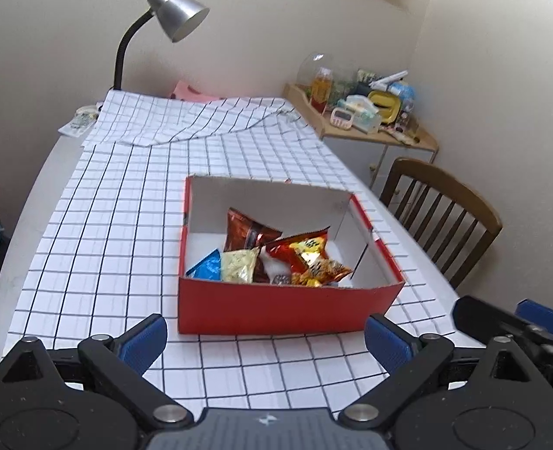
Input: Along the viewing direction, how far away is pixel (299,96)? Report lengths in cm.
Output: 112.9 centimetres
Input: What's the z-distance of pixel (56,301) from the camera? Report lengths in cm.
Output: 36.3 centimetres
Input: What is the depth value of pixel (499,29)? Report lengths in cm.
Output: 86.4 centimetres
Input: Which is nearer to the camera, would you say: pixel (464,88) or pixel (64,344)?
Output: Pixel (64,344)
Input: What's the distance between pixel (56,301) and pixel (299,96)? Report lengths in cm.
Output: 103.0 centimetres
